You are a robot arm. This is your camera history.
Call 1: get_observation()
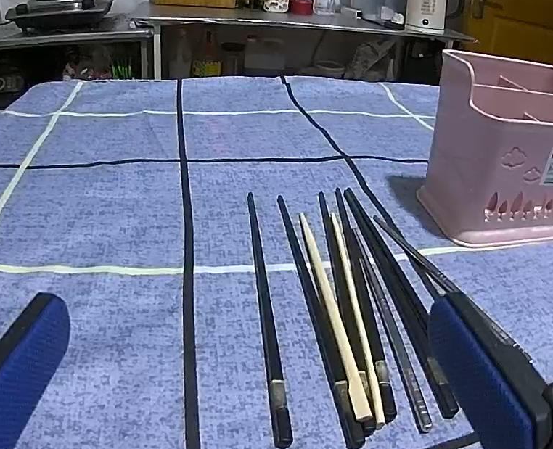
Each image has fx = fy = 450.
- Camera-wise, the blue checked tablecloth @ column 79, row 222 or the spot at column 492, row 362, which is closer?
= spot at column 492, row 362
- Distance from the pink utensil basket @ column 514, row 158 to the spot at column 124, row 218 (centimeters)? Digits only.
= 31
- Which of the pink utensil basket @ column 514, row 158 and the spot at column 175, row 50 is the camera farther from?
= spot at column 175, row 50
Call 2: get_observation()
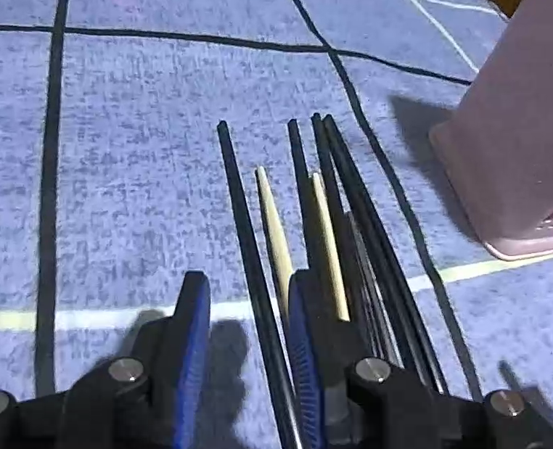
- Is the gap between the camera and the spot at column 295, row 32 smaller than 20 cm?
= nope
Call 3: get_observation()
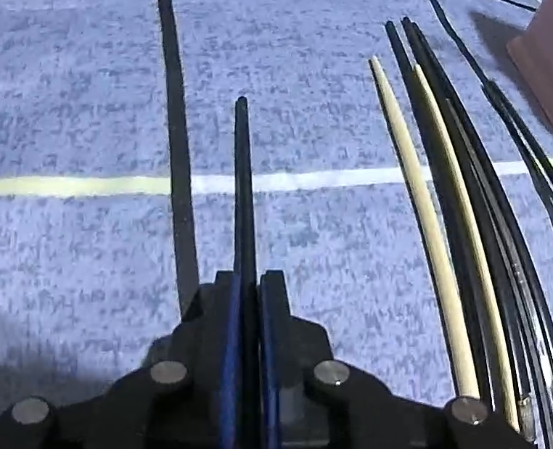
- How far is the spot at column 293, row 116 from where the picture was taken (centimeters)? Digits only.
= 17
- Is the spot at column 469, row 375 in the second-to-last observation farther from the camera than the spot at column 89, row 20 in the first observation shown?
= nope
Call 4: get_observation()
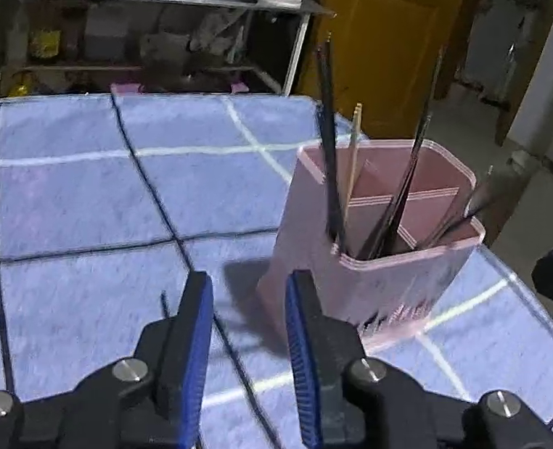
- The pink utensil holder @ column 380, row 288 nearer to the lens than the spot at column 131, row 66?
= yep
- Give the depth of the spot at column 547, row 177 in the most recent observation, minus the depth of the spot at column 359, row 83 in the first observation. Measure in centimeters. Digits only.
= 41
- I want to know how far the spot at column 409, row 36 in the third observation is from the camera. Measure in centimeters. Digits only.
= 22
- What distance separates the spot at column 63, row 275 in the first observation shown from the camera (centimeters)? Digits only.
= 27
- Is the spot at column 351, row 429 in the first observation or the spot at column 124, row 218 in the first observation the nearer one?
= spot at column 351, row 429 in the first observation
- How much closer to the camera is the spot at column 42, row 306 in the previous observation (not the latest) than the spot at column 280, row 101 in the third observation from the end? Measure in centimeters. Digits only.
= 12
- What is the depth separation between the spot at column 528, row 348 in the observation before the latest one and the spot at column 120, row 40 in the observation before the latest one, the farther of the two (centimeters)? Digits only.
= 2
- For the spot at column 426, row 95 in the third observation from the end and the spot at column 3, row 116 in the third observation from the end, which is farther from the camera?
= spot at column 426, row 95 in the third observation from the end
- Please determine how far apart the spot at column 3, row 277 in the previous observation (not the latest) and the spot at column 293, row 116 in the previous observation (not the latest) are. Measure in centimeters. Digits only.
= 12
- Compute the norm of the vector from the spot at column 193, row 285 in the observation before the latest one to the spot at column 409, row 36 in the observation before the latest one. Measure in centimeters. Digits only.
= 18
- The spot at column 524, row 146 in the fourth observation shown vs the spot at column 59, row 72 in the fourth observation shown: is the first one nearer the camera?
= nope
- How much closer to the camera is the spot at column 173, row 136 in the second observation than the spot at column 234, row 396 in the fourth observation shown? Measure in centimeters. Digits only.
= 11
